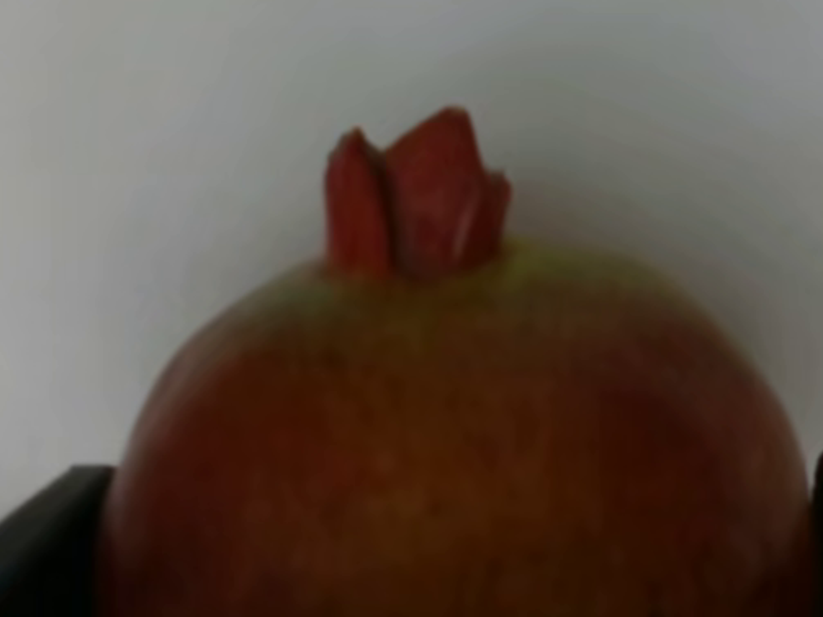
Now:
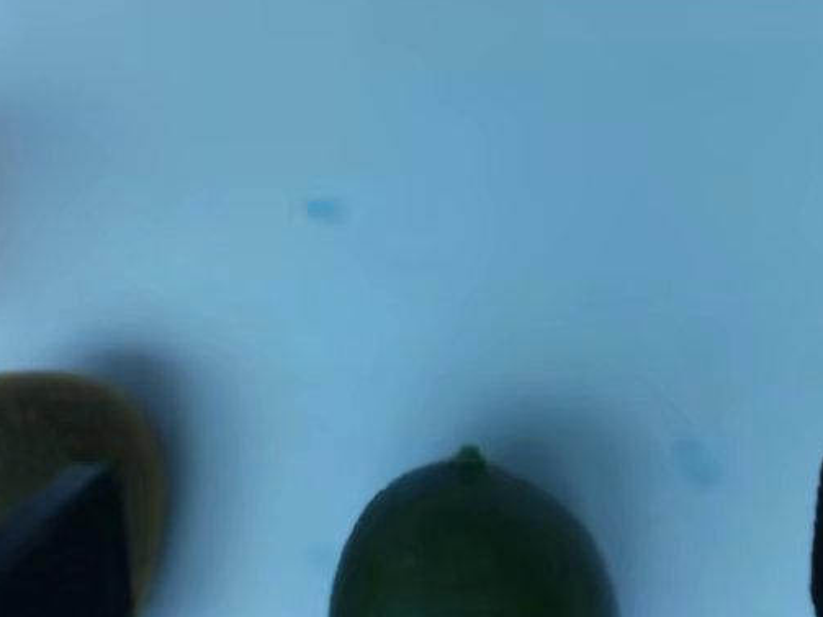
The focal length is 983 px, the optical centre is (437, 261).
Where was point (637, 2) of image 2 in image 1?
out of view
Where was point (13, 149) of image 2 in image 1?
out of view
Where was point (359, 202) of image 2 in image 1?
out of view
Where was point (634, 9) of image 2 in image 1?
out of view
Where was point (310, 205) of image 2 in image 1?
out of view
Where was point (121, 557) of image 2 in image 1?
on the gripper
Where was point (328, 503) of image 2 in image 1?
out of view
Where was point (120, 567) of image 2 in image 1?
on the gripper
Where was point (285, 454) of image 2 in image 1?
out of view
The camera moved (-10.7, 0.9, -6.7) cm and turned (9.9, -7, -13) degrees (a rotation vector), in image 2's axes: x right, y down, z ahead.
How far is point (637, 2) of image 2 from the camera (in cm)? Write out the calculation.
Match in image 1: out of view, so can't triangulate
Depth by eye ≈ 23.4 cm
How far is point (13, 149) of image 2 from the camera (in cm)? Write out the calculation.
Match in image 1: out of view, so can't triangulate
Depth by eye ≈ 26.6 cm
